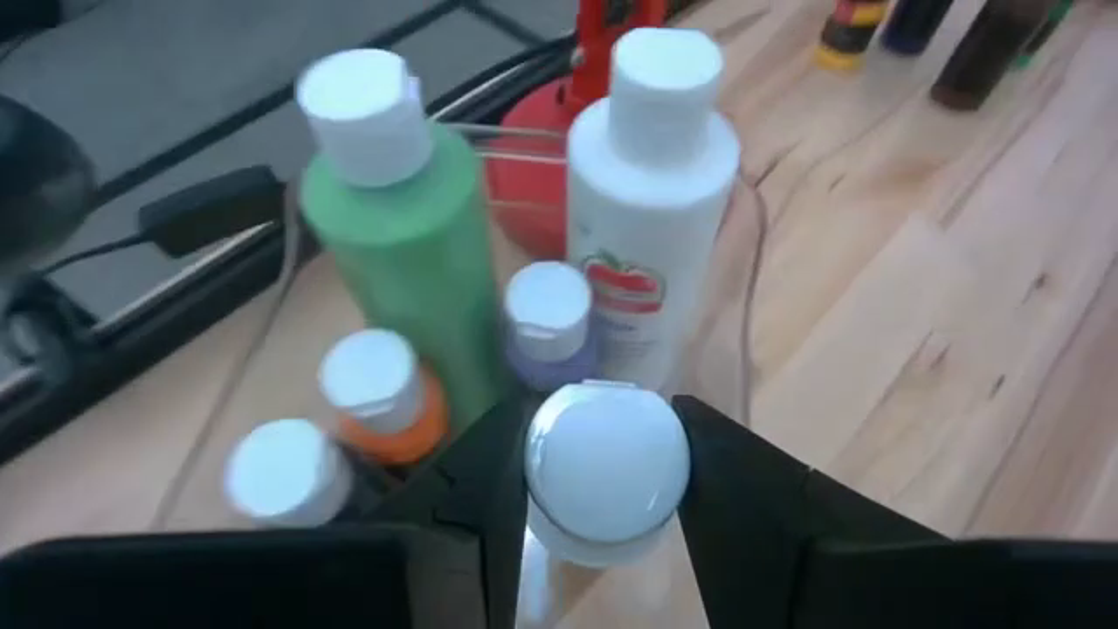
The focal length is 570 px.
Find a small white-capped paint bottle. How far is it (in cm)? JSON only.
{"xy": [607, 462], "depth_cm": 8.8}
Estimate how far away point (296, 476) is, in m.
0.149
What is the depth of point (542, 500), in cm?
8.6
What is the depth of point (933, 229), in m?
0.322
